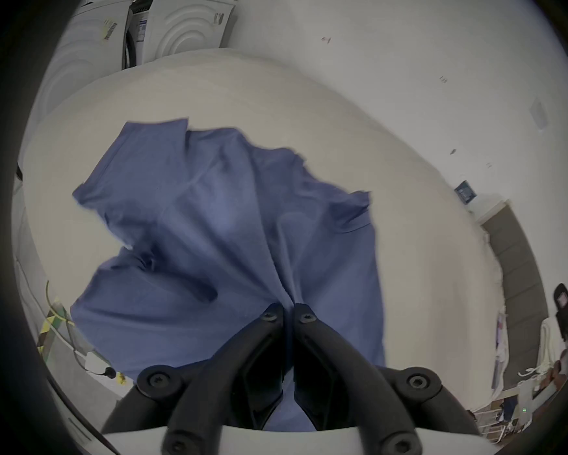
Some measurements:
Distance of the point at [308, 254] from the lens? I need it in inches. The depth is 8.1 in.
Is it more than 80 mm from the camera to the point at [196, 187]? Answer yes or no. yes
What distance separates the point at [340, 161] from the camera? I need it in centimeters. Looks like 34.7 cm.
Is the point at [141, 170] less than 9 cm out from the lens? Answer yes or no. no
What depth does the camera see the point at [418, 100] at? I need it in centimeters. Somewhere near 65.8 cm.
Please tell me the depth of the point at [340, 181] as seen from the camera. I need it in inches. 12.2 in.
